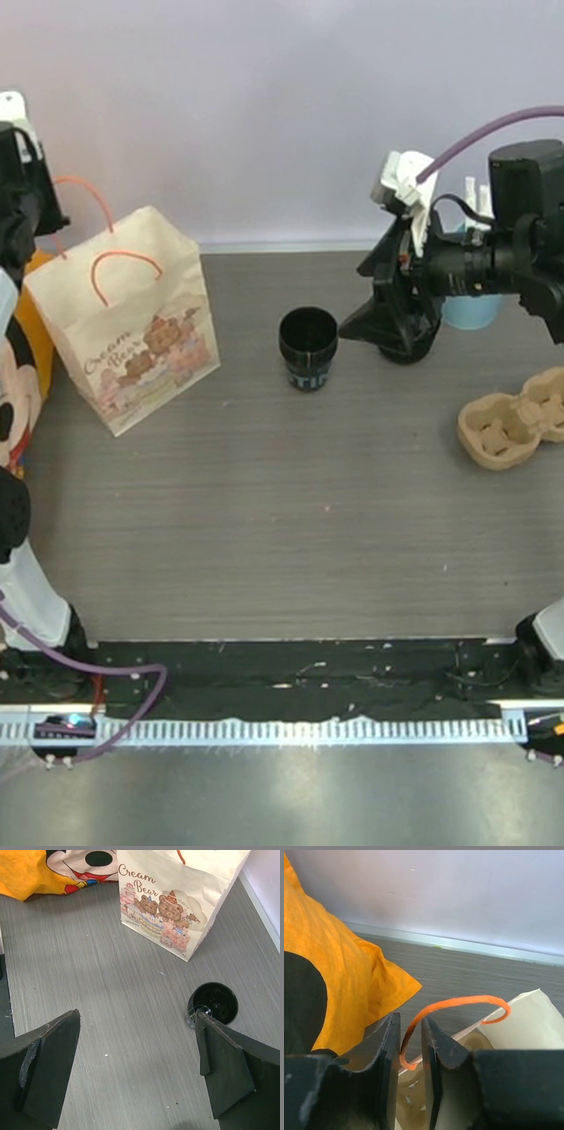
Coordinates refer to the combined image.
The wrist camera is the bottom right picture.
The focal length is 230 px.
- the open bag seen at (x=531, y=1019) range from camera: 24.1 cm
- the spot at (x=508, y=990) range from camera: 51.3 cm
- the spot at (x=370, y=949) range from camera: 49.1 cm
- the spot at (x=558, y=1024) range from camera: 22.4 cm
